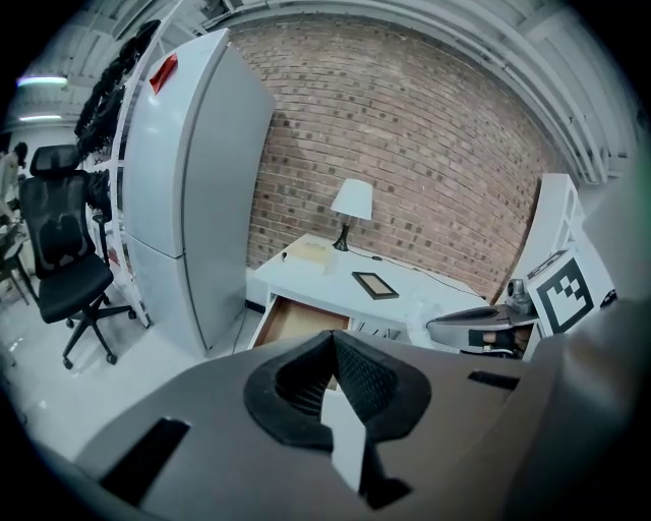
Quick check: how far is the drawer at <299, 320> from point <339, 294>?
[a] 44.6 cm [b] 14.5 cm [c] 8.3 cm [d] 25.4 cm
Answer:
[d] 25.4 cm
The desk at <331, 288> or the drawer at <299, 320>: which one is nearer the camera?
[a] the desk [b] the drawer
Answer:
[a] the desk
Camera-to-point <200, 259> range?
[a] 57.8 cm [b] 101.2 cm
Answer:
[a] 57.8 cm
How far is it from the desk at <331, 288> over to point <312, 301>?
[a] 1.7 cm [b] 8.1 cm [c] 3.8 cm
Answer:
[b] 8.1 cm
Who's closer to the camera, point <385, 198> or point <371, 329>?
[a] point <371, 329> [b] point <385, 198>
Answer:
[b] point <385, 198>
